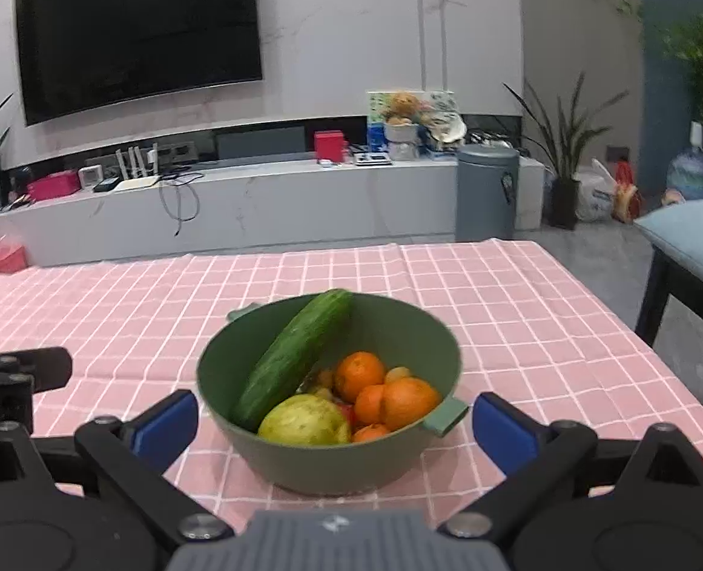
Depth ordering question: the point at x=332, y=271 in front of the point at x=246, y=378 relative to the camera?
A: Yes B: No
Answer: B
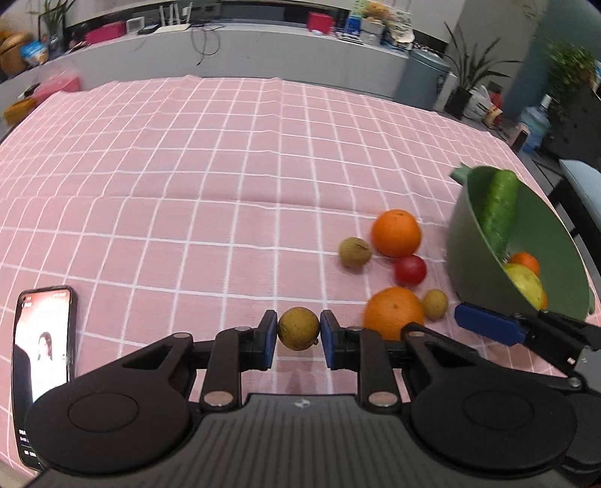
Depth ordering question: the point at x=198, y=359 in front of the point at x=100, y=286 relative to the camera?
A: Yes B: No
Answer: A
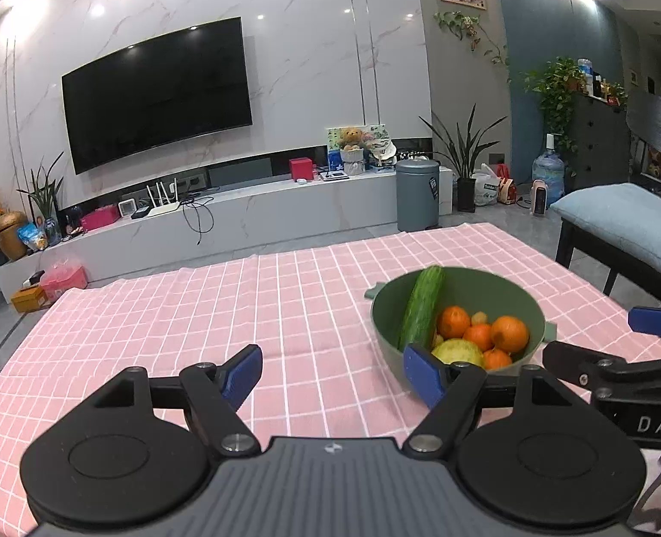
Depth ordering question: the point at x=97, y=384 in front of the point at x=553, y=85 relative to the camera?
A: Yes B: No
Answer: A
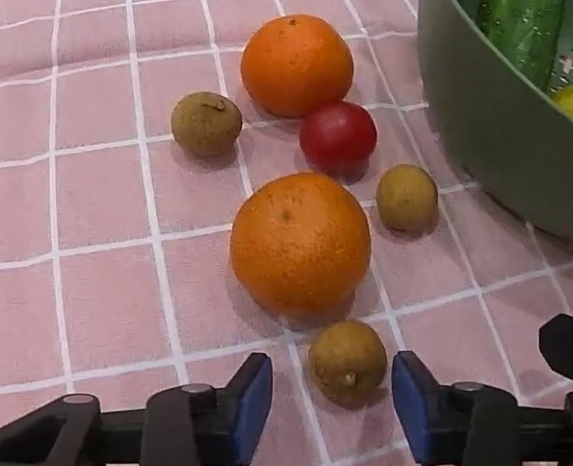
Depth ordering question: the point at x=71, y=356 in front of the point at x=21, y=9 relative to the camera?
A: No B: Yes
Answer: B
